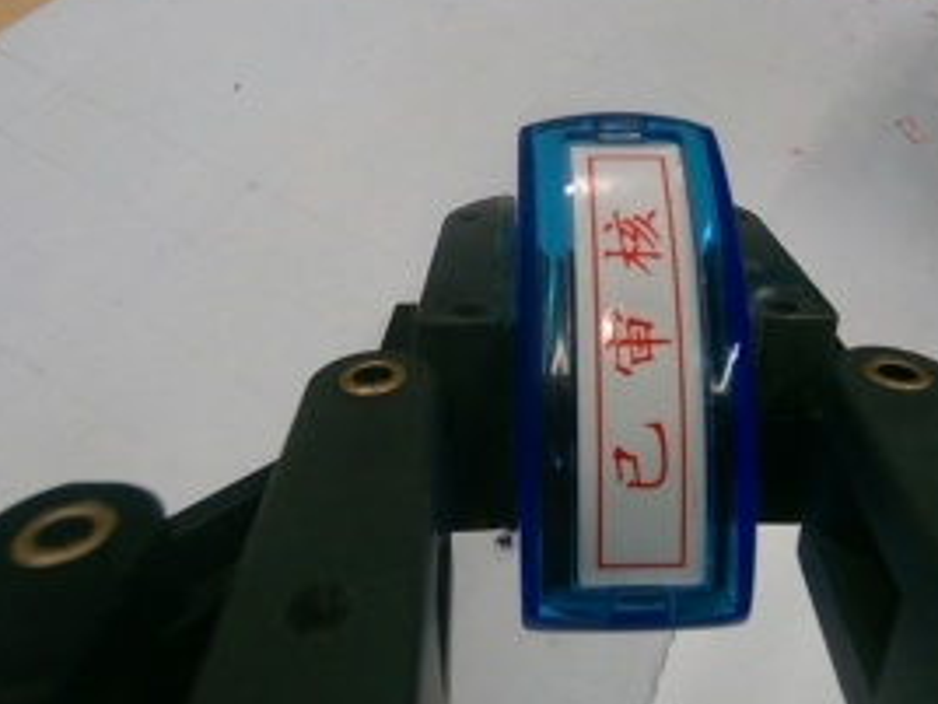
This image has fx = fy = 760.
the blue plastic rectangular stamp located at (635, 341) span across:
2.5 cm
